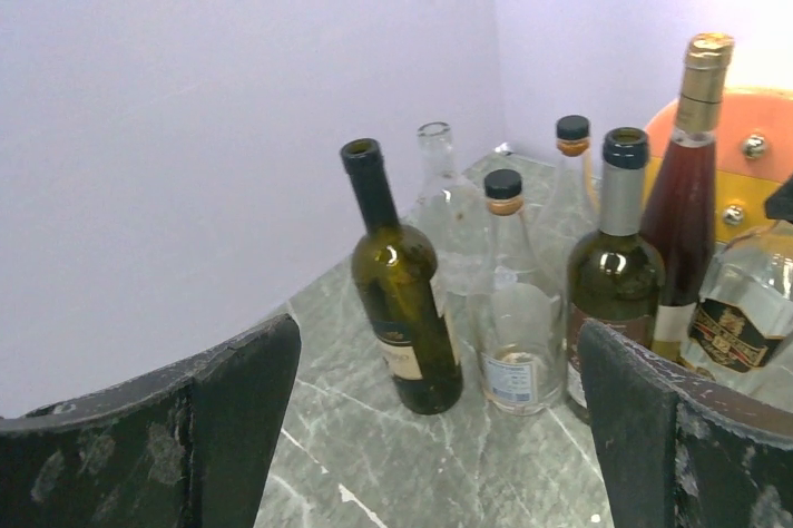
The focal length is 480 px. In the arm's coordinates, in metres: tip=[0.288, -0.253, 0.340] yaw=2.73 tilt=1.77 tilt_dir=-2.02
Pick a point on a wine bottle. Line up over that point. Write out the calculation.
Wine bottle: at (616, 270)
Going straight down, the gripper lands: below the picture
Error right in the picture ≈ 0.103 m
Error up in the picture ≈ 0.163 m
Picture right, in the arm's axes = (cos(yaw), sin(yaw)) = (cos(2.73), sin(2.73)) = (-0.916, 0.400)
Picture up, in the arm's axes = (-sin(yaw), cos(yaw)) = (-0.400, -0.916)
Move = error right · picture right + error up · picture up = 0.103 · (-0.916, 0.400) + 0.163 · (-0.400, -0.916) = (-0.160, -0.108) m
New position = tip + move = (0.288, -0.253) + (-0.160, -0.108) = (0.128, -0.361) m
Length of the move = √((-0.160)² + (-0.108)²) = 0.193 m
Lined up already (within 0.02 m)? 0.193 ≥ 0.02, so no
